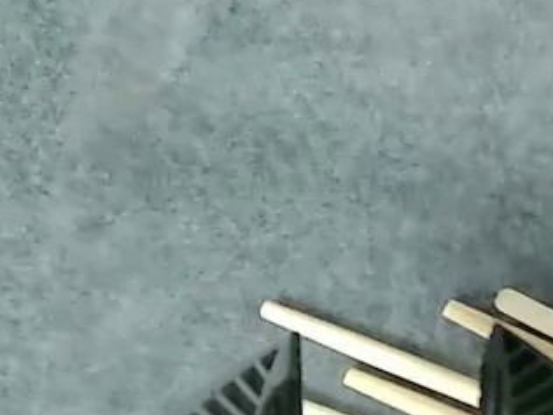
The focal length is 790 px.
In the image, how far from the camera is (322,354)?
0.19 meters

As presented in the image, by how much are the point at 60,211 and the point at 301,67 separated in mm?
73

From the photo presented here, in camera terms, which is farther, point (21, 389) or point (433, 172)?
point (21, 389)

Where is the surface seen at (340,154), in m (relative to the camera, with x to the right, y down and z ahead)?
(0.016, -0.013, 0.194)

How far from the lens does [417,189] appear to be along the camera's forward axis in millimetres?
187

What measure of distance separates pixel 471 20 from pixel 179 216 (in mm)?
87

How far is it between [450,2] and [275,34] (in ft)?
0.15

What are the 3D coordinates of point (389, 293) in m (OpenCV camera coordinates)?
(0.027, 0.020, 0.185)

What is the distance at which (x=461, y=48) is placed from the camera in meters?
0.19

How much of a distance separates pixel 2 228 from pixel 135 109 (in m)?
0.05

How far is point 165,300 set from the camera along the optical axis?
0.658 feet

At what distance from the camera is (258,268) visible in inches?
7.68

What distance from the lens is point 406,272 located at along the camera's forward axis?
7.28 inches

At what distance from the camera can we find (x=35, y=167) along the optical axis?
0.22m

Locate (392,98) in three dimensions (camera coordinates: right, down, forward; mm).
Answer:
(29, -27, 193)

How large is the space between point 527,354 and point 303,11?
116 millimetres

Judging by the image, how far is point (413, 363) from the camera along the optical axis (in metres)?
0.18

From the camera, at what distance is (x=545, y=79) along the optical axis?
0.18 metres

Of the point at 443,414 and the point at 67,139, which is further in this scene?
the point at 67,139

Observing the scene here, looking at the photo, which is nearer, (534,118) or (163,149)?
(534,118)
